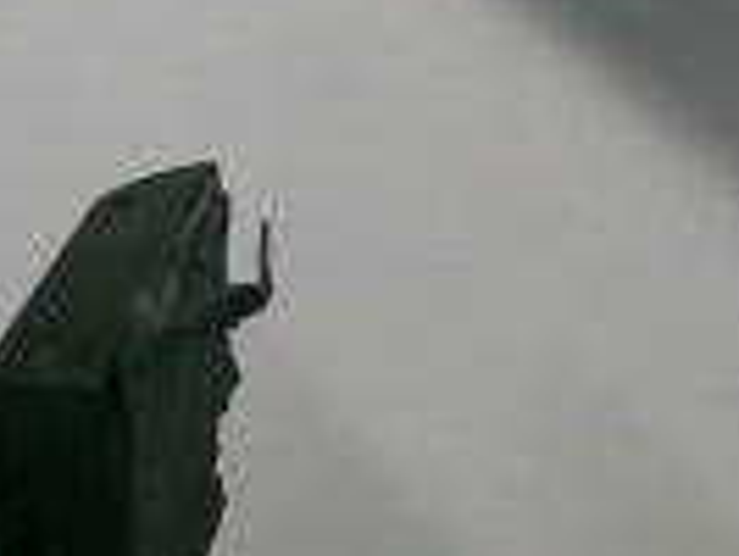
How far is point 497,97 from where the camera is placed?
19.9cm

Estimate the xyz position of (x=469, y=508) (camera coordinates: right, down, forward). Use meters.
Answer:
(0.014, 0.031, 0.167)

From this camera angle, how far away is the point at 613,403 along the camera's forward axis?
0.575 ft

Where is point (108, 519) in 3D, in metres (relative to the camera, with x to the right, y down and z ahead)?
(-0.016, 0.014, 0.074)

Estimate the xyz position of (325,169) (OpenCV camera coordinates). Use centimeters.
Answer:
(-0.7, -1.7, 19.1)

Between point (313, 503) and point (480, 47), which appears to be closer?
point (313, 503)

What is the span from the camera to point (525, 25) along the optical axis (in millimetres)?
207

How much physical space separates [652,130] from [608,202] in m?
0.017

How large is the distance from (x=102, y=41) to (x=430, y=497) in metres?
0.093

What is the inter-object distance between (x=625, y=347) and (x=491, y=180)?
3.4 centimetres

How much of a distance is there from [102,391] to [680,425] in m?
0.119

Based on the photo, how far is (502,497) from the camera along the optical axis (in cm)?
16.8

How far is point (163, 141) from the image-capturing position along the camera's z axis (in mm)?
192

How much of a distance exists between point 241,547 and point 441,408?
34 mm

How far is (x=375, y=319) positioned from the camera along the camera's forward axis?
0.180 meters

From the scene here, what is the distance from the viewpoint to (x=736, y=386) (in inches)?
6.95

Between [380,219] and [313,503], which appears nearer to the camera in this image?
[313,503]

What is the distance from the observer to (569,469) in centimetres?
17.0

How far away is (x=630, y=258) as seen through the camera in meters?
0.186

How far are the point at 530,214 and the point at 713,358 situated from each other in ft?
0.116
